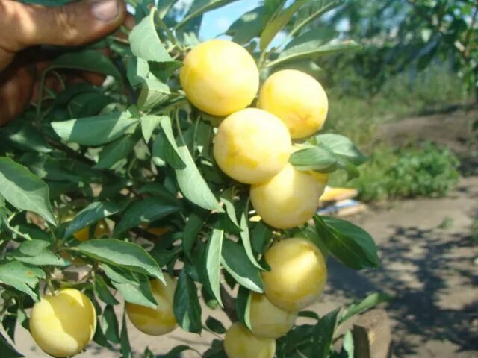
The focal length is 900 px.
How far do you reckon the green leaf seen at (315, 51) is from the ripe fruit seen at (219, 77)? 5.5 centimetres
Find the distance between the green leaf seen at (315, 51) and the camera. 46.4 centimetres
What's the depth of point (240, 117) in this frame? 44.7 centimetres
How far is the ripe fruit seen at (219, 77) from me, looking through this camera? 44.5 centimetres
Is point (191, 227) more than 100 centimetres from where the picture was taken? No
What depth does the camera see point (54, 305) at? 46.5 centimetres
